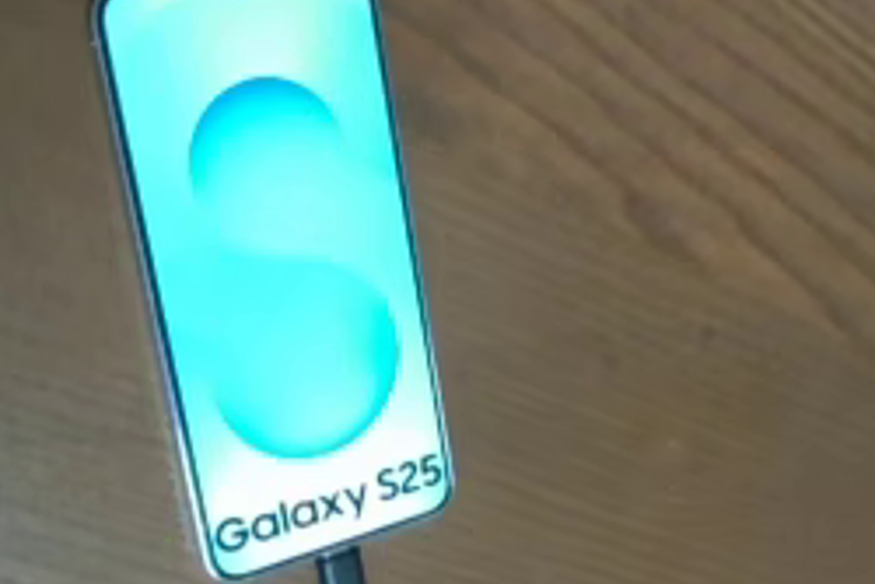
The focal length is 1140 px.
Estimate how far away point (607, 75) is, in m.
0.321
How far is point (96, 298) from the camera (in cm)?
26.6
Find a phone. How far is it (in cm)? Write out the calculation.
Position in the image: (243, 57)
Edges: (144, 285), (410, 241)
Span in the image = √((410 − 144)² + (285 − 241)²) = 270 px
Physical span ≈ 6.8 cm
Distance from the camera = focal length × physical span ÷ span in the image = 1140 × 6.8 ÷ 270 = 28.7 cm
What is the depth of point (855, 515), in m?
0.387
